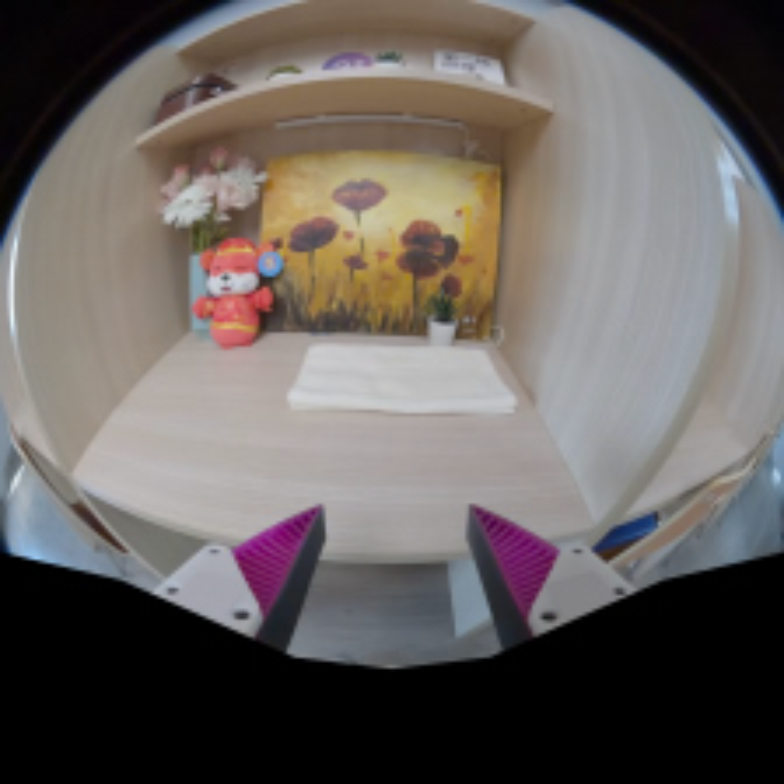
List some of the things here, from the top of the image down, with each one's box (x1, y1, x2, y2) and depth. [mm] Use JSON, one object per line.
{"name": "yellow flower painting", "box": [262, 150, 500, 340], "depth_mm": 545}
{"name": "pink and white flower", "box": [192, 172, 220, 200], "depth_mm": 405}
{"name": "pink and white flower", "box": [217, 175, 252, 220], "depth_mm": 438}
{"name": "red plush toy", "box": [192, 238, 276, 350], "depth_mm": 522}
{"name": "blue object", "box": [259, 252, 284, 276], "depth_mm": 534}
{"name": "light blue vase", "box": [189, 252, 210, 329], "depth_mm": 509}
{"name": "small potted plant", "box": [424, 276, 462, 346], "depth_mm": 570}
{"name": "small green plant", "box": [424, 290, 455, 322], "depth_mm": 571}
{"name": "white folded towel", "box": [287, 343, 518, 413], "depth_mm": 471}

